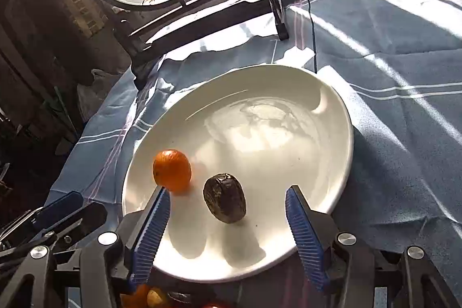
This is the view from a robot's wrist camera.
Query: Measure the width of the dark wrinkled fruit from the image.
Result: About 3.4 centimetres
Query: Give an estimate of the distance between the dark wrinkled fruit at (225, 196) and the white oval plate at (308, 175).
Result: About 7.6 centimetres
